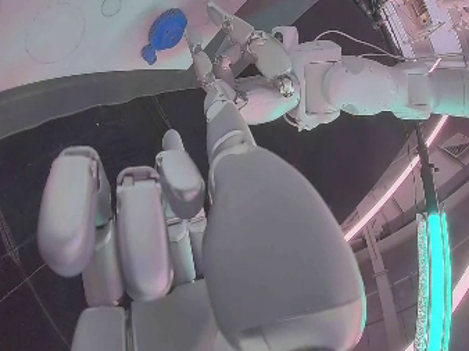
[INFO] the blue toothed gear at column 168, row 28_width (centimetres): 6.0
